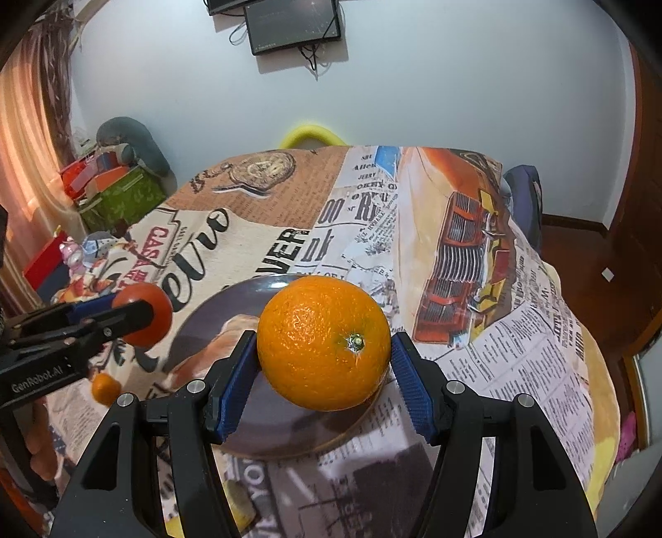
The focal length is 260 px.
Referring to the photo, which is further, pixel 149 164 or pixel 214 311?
pixel 149 164

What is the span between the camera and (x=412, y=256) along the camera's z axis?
27.5 cm

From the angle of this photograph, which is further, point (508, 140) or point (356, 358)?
point (508, 140)

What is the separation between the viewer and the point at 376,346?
0.335ft

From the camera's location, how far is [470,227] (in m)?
0.287

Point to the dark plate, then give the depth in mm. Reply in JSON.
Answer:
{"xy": [286, 431], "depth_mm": 159}

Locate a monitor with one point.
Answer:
[291, 25]

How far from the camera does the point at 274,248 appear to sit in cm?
34.0

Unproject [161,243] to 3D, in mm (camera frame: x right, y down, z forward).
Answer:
(-273, -51, 370)

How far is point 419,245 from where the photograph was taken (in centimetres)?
28.4

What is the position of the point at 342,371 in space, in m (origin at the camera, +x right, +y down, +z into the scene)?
(0.007, 0.038, 0.094)

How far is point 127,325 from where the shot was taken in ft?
0.385

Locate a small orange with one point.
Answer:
[105,388]

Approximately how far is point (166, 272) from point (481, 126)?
1.342 metres

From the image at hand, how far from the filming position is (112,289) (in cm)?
28.4

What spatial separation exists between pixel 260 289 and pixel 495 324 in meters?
0.242

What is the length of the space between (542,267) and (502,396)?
0.684 feet

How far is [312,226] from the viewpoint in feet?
1.183

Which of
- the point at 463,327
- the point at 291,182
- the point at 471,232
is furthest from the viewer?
the point at 291,182

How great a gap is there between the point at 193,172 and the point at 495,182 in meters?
1.491
